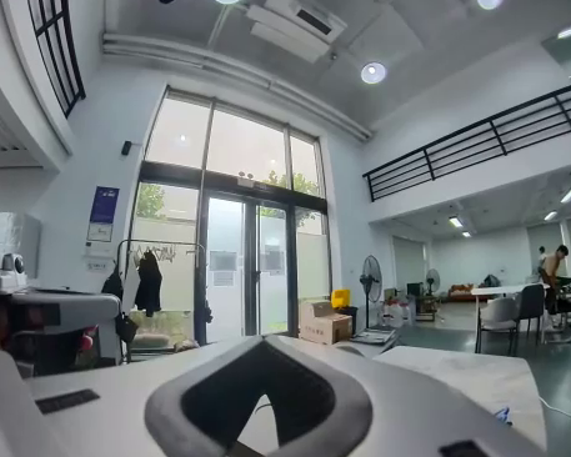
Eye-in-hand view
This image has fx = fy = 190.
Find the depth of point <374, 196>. ~4.43 m.
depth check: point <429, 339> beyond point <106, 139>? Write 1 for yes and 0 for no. 1
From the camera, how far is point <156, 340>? ~1.83 m.
